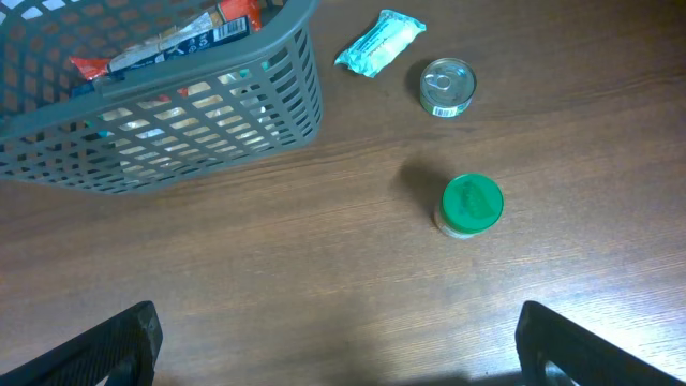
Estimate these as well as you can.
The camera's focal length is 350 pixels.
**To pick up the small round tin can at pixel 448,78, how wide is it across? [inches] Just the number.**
2.9

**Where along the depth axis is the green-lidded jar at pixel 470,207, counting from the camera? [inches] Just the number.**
15.1

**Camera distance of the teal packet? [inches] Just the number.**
19.6

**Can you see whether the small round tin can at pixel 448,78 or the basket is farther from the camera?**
small round tin can

